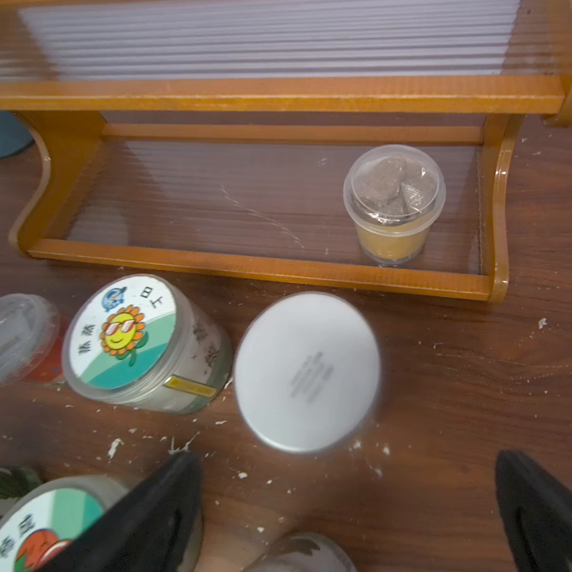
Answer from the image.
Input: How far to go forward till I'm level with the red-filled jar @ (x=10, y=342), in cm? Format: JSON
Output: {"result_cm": 14.5}
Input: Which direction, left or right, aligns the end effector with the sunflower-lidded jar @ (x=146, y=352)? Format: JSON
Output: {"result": "left"}
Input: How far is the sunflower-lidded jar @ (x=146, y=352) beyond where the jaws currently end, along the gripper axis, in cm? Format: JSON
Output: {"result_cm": 11.0}
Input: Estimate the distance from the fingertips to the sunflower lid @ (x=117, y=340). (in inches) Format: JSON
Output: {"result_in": 7.7}
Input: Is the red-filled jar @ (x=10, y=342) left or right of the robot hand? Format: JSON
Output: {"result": "left"}
